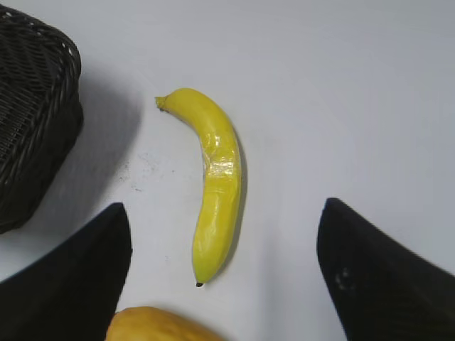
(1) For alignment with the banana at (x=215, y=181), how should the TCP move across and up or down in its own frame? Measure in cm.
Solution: 0.6 centimeters left / 6.7 centimeters down
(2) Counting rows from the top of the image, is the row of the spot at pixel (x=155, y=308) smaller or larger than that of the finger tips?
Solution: larger
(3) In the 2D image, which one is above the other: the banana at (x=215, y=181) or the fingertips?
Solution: the banana at (x=215, y=181)
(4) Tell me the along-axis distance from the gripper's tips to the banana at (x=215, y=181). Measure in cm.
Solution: 16.0 centimeters
